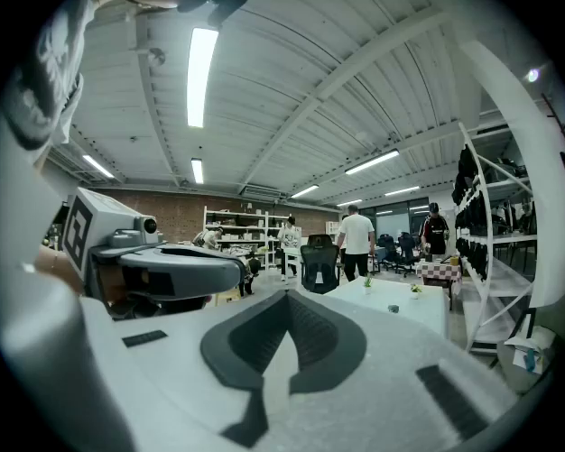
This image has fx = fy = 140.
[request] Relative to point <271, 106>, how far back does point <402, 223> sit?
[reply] approximately 3.0m
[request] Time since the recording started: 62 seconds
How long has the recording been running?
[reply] The recording has been running for 62 seconds.
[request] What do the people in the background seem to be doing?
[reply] Standing or walking around a workshop
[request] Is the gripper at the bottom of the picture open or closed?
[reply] The gripper's dark jaws look slightly open, with a gap between them.
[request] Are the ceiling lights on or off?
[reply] Switched on
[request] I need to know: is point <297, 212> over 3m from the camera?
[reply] yes
